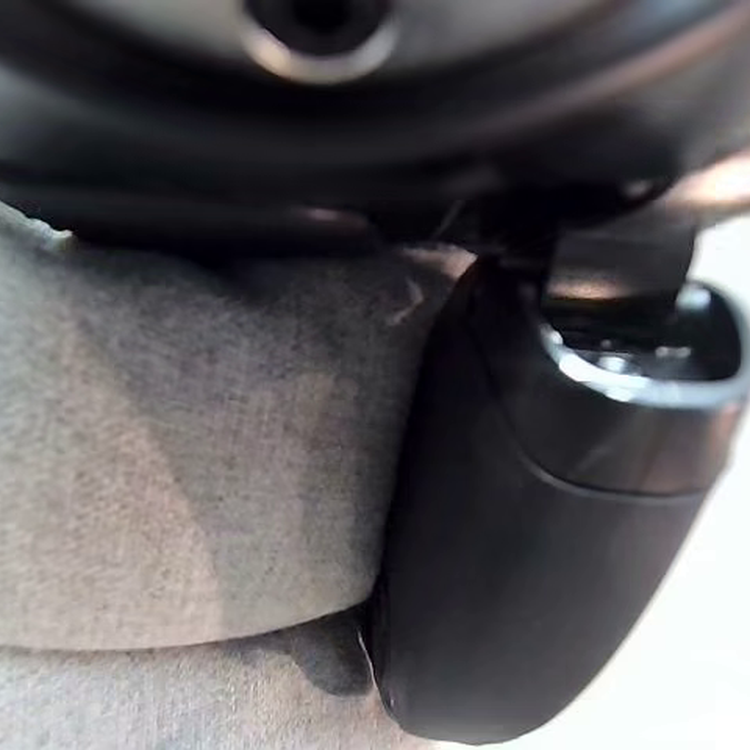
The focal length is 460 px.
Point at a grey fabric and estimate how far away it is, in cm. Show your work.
Location: (85, 446)
Edge pixels: (59, 648), (134, 252)
Span in the image = √((134 − 59)² + (648 − 252)²) = 403 px
Actual span ≈ 5.8 cm
Distance from the camera = focal length × actual span ÷ span in the image = 460 × 5.8 ÷ 403 = 6.6 cm
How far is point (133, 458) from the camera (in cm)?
6.4
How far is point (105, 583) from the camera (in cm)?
6.6
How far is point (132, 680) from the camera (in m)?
0.073
